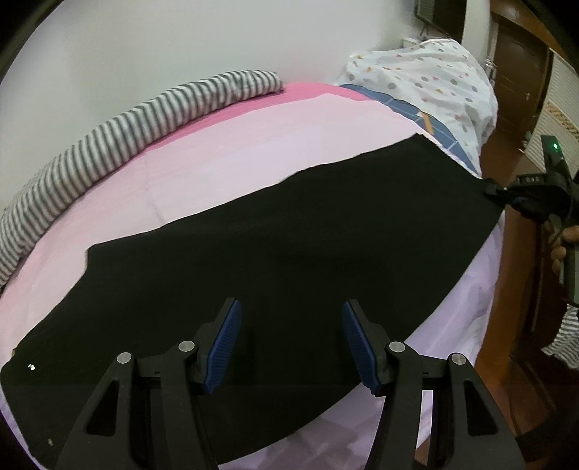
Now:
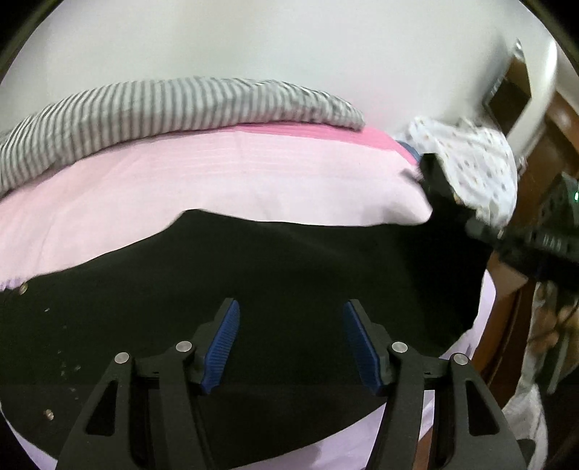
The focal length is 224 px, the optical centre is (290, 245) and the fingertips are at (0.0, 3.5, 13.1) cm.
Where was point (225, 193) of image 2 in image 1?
[129, 217]
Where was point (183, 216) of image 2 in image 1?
[88, 253]
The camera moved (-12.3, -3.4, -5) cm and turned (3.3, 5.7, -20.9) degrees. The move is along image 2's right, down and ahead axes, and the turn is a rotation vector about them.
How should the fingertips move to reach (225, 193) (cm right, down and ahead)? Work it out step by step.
Match in image 1: (129, 217)
Lens distortion: too large to triangulate
Depth by eye ~ 26.2 cm
Right of the camera ~ -8.0 cm
Down from the camera ~ -6.4 cm
Offset = (right, down, depth) - fingertips = (-8.0, -6.4, 26.2) - (0.0, 3.5, 13.1) = (-8.0, -9.9, 13.1) cm
Is that point where the fingertips would close? no
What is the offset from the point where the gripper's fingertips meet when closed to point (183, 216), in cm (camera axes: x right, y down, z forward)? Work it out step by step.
Match in image 1: (88, 253)
Lens distortion: too large to triangulate
Depth by eye ~ 20.0 cm
Right of the camera ~ -10.5 cm
Down from the camera ~ -2.9 cm
Offset = (right, down, depth) - fingertips = (-10.5, -2.9, 20.0) - (0.0, 3.5, 13.1) = (-10.5, -6.4, 6.9) cm
Is that point where the fingertips would close? no
